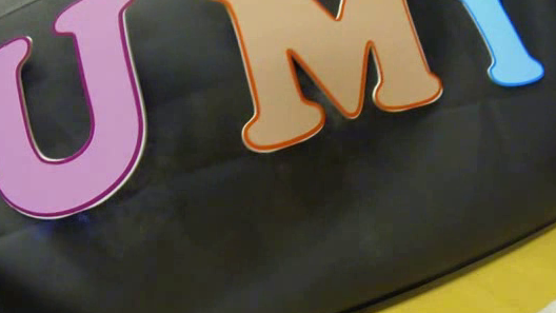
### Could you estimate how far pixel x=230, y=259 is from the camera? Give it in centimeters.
42.8 centimeters

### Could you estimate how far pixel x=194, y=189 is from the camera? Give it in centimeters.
40.8 centimeters

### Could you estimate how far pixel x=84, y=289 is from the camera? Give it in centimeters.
38.4 centimeters

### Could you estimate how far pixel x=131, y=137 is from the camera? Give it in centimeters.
37.9 centimeters

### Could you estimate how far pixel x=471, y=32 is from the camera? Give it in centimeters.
51.9 centimeters

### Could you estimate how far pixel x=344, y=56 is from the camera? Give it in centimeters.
45.3 centimeters

